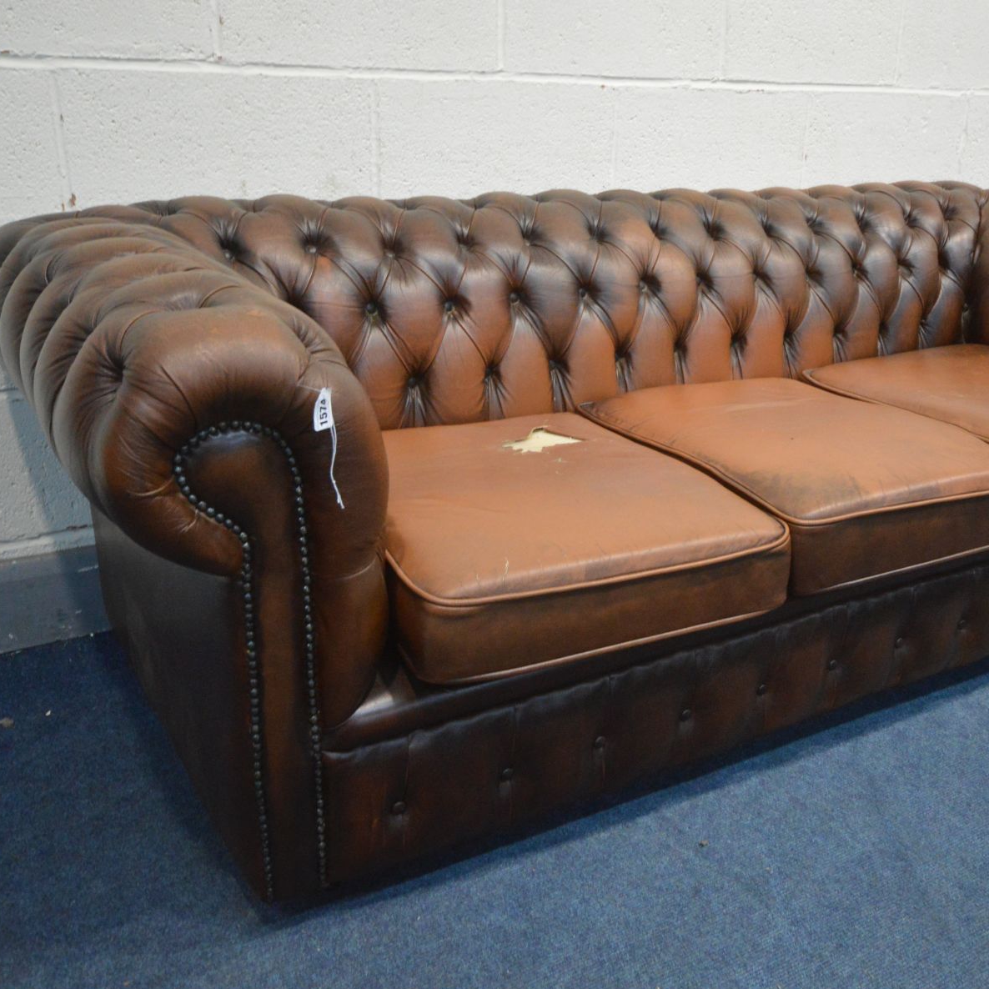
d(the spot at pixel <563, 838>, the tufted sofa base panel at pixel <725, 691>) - 27 cm
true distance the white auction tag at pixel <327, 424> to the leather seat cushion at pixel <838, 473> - 69 cm
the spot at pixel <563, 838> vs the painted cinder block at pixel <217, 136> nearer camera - the spot at pixel <563, 838>
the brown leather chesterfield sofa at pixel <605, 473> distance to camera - 163 cm
